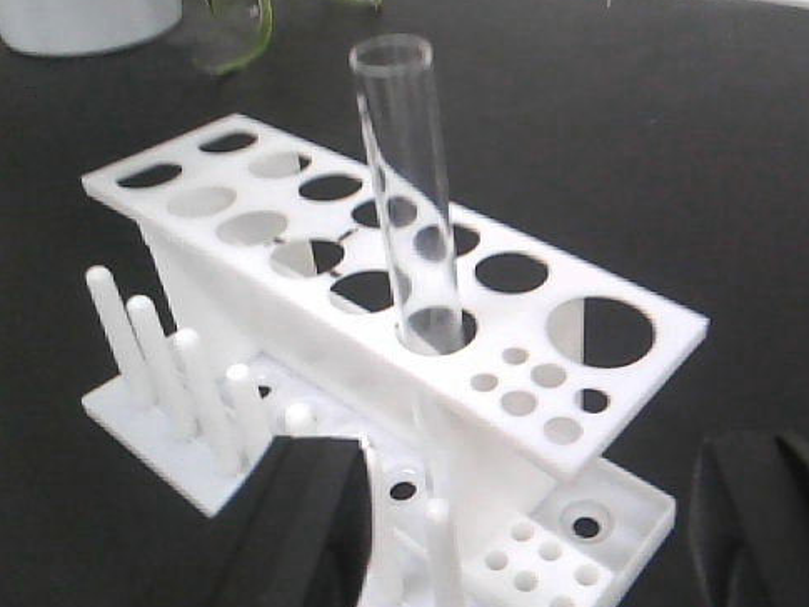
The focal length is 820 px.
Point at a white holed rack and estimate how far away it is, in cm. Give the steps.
Location: (514, 536)
Opposite edges: (90, 287), (656, 549)
Span in pixels = sqrt((656 - 90)^2 + (549 - 287)^2) = 624 px
True span ≈ 22.1 cm
Distance = focal length * true span / span in pixels = 820 * 22.1 / 624 = 29.0 cm
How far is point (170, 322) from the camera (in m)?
0.390
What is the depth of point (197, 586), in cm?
7.7
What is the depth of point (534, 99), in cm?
59.6
